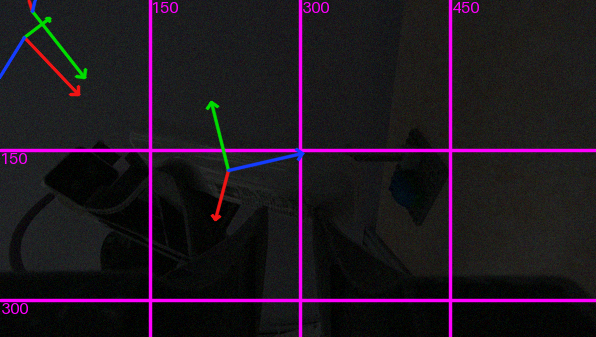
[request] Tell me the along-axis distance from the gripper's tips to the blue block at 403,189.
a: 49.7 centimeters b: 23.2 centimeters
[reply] b: 23.2 centimeters
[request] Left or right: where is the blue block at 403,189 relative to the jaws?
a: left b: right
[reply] b: right
